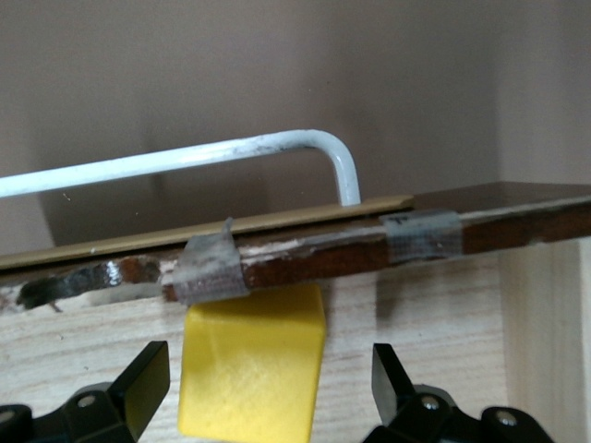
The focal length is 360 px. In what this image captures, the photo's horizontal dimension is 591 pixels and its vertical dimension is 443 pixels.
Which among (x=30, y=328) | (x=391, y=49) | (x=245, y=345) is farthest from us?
(x=391, y=49)

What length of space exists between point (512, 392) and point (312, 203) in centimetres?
17.3

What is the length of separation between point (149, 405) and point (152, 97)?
0.216 m

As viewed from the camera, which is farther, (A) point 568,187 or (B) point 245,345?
(B) point 245,345

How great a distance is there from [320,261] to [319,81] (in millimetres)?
198

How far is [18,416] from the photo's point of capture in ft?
0.325

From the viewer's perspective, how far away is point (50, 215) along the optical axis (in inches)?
11.13

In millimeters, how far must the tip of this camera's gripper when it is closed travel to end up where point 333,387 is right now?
47

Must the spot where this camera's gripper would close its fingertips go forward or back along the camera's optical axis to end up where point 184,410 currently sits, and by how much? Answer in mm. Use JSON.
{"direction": "back", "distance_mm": 29}

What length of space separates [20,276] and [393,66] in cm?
25.3

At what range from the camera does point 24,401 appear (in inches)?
7.39

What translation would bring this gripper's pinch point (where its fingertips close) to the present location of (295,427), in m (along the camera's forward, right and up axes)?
(-0.028, 0.010, -0.019)

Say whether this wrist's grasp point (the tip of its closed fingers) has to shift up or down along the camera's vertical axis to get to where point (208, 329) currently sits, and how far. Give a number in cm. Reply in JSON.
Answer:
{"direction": "up", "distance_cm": 2.1}

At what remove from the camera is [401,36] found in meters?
0.255

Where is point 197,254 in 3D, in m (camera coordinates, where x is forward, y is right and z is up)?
(0.108, -0.030, -0.009)

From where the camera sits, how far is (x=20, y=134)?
0.270 meters

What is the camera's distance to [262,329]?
130mm

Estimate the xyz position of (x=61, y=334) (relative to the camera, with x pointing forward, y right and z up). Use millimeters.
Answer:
(181, -121, -57)

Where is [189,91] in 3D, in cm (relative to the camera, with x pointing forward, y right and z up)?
(26.4, -8.0, 9.7)

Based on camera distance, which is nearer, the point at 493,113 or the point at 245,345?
the point at 245,345

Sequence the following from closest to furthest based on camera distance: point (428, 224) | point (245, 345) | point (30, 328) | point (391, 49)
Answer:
1. point (428, 224)
2. point (245, 345)
3. point (30, 328)
4. point (391, 49)

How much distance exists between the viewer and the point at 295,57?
0.259 meters

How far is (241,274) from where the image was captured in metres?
0.101

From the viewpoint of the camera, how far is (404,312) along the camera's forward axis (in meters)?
0.179

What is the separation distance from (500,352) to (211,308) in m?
0.151

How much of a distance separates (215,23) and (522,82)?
0.228 metres
